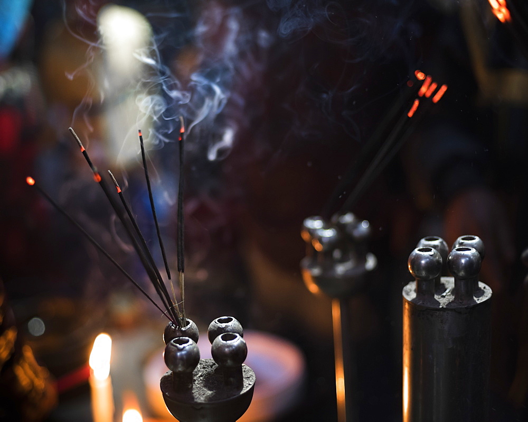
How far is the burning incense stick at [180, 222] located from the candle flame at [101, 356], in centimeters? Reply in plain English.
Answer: They're about 21.0 centimeters apart.
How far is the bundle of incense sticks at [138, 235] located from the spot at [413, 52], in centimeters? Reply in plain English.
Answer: They're about 35.0 centimeters apart.
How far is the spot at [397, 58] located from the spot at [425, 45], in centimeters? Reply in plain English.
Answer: They're about 4.2 centimeters apart.
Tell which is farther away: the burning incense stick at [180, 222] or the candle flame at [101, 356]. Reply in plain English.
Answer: the candle flame
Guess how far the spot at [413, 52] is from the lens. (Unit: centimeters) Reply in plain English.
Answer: Close to 71.9 centimeters.
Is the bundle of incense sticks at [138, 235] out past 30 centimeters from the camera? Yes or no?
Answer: Yes.
